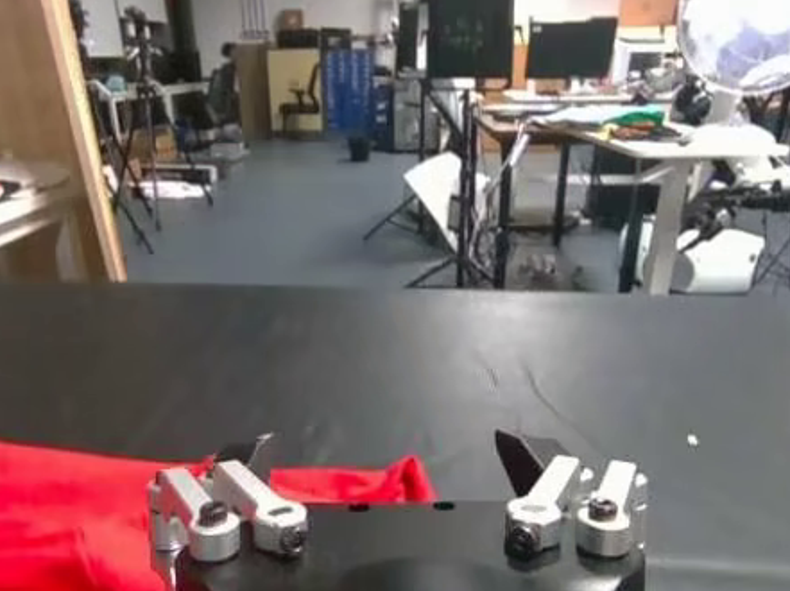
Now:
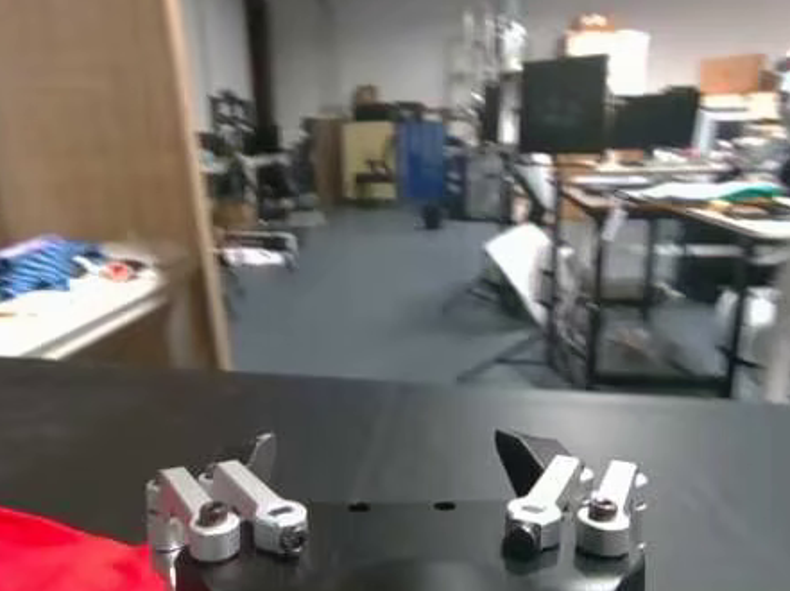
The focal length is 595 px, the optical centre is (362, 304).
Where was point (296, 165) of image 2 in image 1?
[216, 94]
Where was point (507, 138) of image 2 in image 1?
[421, 63]
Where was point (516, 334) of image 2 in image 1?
[433, 261]
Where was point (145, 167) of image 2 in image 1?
[22, 83]
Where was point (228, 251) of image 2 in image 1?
[145, 185]
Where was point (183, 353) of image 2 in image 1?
[71, 275]
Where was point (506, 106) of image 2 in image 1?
[420, 29]
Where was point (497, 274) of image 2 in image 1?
[416, 204]
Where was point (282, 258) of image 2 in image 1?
[203, 191]
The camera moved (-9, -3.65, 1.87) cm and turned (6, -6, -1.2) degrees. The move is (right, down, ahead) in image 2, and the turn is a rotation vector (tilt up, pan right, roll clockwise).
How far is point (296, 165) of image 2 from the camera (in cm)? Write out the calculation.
In image 1: (216, 94)
Lens distortion: small
Corrected for the turn = (216, 94) rotated by (-6, 6, 1.2) degrees = (288, 163)
Parallax in x = 288 - 296 = -8 px, too small to triangulate
Estimated depth ≈ 643.2 cm
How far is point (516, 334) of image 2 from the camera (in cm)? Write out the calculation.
In image 1: (433, 261)
Lens distortion: small
Corrected for the turn = (433, 261) rotated by (-6, 6, 1.2) degrees = (497, 325)
Parallax in x = 497 - 516 = -19 px
Pixels from centre = 497 - 362 = 135 px
Depth = (focal length × move right - pixels from centre × move ahead) / parallax = (595 × (-9) - 135 × 1.87) / (-19) = (-5355 - 252.45) / (-19) = -5607.45 / (-19) = 295.1 cm
